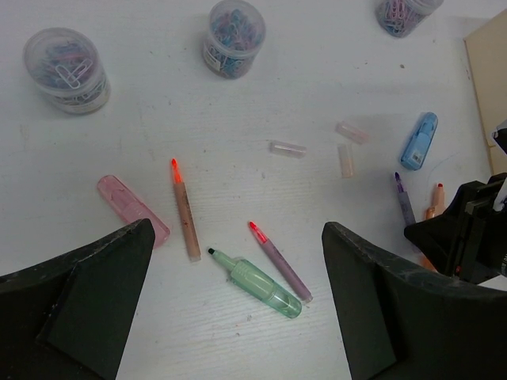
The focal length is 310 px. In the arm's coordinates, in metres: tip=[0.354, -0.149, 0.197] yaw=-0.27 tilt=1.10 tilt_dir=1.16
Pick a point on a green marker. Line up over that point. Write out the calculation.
Green marker: pixel (247, 276)
Spot straight below the gripper: (197, 241)
Gap right in the picture ≈ 0.051 m
Gap up in the picture ≈ -0.035 m
Picture right, in the arm's axes = (cos(yaw), sin(yaw)) = (cos(-0.27), sin(-0.27)) = (0.964, -0.267)
Picture up, in the arm's axes = (-sin(yaw), cos(yaw)) = (0.267, 0.964)
Move = gap right * picture right + gap up * picture up = 0.051 * (0.964, -0.267) + (-0.035) * (0.267, 0.964) = (0.040, -0.047) m
New position = tip + move = (0.354, -0.149) + (0.040, -0.047) = (0.394, -0.196) m
Length of the move = sqrt(0.040^2 + (-0.047)^2) = 0.062 m
Lined up to begin with (within 0.02 m)? 0.062 >= 0.02, so no
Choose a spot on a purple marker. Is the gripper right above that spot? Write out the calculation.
Purple marker: pixel (273, 253)
Spot straight below the gripper: (197, 241)
Gap right in the picture ≈ 0.080 m
Gap up in the picture ≈ -0.012 m
Picture right, in the arm's axes = (cos(yaw), sin(yaw)) = (cos(-0.27), sin(-0.27)) = (0.964, -0.267)
Picture up, in the arm's axes = (-sin(yaw), cos(yaw)) = (0.267, 0.964)
Move = gap right * picture right + gap up * picture up = 0.080 * (0.964, -0.267) + (-0.012) * (0.267, 0.964) = (0.074, -0.033) m
New position = tip + move = (0.354, -0.149) + (0.074, -0.033) = (0.428, -0.182) m
Length of the move = sqrt(0.074^2 + (-0.033)^2) = 0.081 m
Lined up (within 0.02 m)? 0.081 >= 0.02, so no
